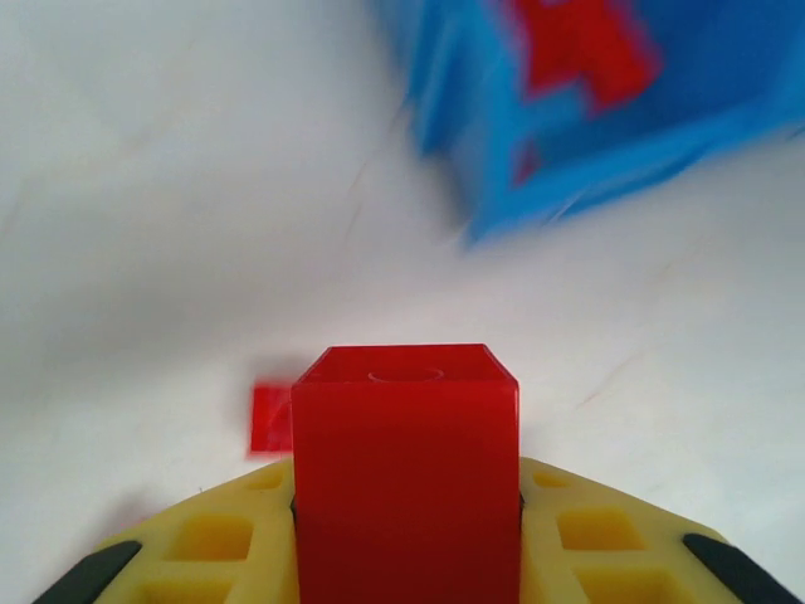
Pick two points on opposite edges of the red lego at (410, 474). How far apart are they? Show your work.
Physical size ≈ 3.1 cm
Opposite edges: (296, 477), (517, 473)
Size in pixels = √((517 - 296)² + (477 - 473)²) = 221 px
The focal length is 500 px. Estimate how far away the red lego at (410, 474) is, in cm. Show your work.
Distance = focal length × physical size / size in pixels = 500 × 3.1 / 221 = 7.0 cm
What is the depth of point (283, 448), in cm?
20.5
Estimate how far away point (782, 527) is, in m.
0.245
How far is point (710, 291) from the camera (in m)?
0.266
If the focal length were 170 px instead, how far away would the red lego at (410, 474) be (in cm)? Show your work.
Distance = focal length × physical size / size in pixels = 170 × 3.1 / 221 = 2.4 cm
